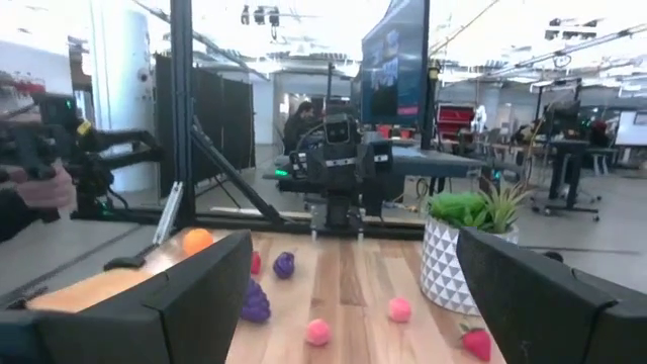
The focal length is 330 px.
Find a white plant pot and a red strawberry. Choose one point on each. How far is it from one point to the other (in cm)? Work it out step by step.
White plant pot: at (443, 286), depth ≈ 48.9 cm
Red strawberry: at (477, 342), depth ≈ 38.3 cm
Difference across the image ≈ 3.3 cm
Depth difference = 48.9 - 38.3 = 10.6 cm
Distance = √(difference across the image² + depth difference²) = √(3.3² + 10.6²) = 11.1 cm
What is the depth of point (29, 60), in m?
3.195
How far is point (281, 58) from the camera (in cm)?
479.0
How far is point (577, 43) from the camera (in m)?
4.763
